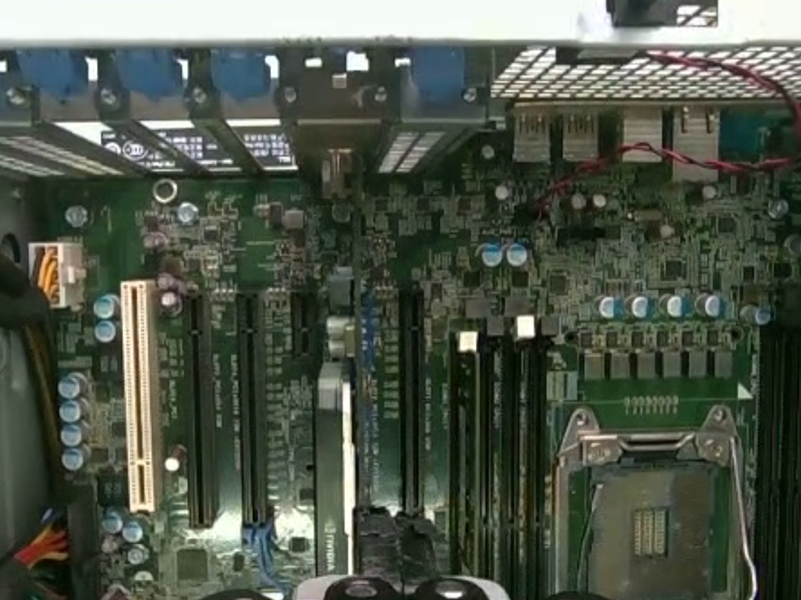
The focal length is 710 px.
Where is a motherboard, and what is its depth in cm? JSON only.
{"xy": [298, 352], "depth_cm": 27.0}
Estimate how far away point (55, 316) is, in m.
0.268
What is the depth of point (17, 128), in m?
0.163
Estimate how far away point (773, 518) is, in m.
0.284
